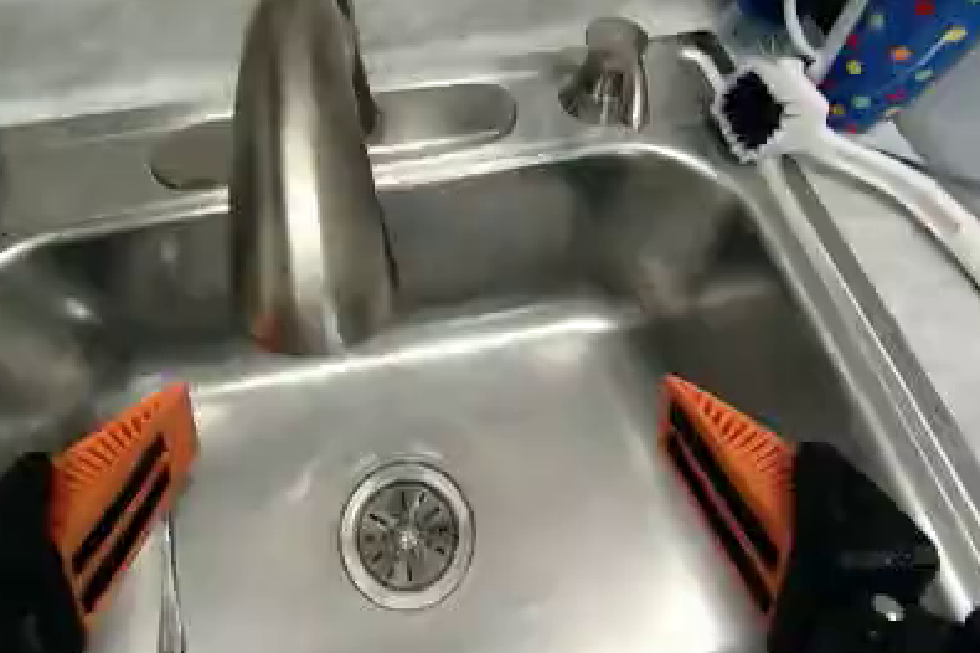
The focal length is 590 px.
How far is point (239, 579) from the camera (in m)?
0.490
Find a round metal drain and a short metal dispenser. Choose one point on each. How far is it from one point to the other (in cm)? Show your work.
Round metal drain: at (408, 535), depth ≈ 50.8 cm
Short metal dispenser: at (614, 80), depth ≈ 41.7 cm
Offset in the image plane ≈ 39.0 cm
Depth offset = 50.8 − 41.7 = 9.1 cm
Straight-line distance = √(offset in the image plane² + depth offset²) = √(39.0² + 9.1²) = 40.0 cm
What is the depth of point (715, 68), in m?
0.465
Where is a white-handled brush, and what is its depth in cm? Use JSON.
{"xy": [961, 234], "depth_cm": 37.2}
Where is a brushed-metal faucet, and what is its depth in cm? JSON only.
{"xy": [311, 172], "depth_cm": 16.8}
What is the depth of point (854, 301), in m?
0.367
